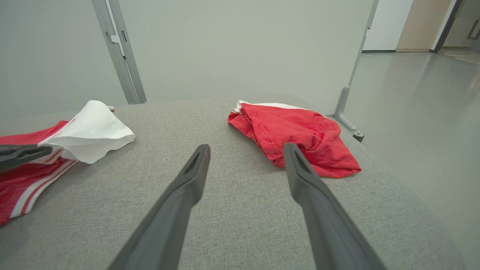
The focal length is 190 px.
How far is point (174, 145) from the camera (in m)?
0.30
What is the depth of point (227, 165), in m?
0.26
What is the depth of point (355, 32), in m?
0.79
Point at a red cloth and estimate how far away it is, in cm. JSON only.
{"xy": [275, 126], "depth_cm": 26.0}
